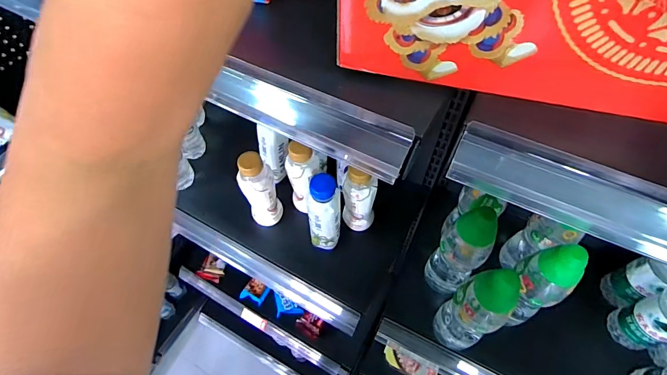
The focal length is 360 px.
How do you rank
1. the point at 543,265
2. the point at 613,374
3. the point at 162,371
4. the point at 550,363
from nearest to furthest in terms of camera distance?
the point at 543,265
the point at 613,374
the point at 550,363
the point at 162,371

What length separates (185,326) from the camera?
1.46 meters

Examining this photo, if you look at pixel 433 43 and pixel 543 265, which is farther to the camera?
pixel 543 265

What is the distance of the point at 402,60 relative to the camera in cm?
30.8

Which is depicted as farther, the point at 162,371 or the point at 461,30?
the point at 162,371

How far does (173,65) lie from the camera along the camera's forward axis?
16.2cm

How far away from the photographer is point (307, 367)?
4.179 ft

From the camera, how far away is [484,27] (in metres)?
0.27

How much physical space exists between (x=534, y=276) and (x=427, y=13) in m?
0.38

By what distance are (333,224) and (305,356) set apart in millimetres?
855

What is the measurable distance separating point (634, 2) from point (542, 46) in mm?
139

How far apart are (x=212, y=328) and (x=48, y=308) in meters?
1.50

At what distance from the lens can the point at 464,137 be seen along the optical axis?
288 millimetres

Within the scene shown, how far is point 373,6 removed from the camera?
276mm

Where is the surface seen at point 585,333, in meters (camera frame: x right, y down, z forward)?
(0.478, 0.278, 0.677)

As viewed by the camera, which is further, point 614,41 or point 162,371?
point 162,371

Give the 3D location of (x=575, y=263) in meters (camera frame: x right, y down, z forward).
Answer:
(0.295, 0.093, 0.435)

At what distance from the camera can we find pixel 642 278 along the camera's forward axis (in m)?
0.56

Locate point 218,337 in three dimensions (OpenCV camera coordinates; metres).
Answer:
(-0.482, 0.632, 1.502)

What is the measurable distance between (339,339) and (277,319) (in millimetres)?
211

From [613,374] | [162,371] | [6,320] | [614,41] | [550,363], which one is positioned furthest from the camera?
[162,371]

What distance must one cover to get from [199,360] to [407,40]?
1.55 meters

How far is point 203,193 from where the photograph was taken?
30.61 inches
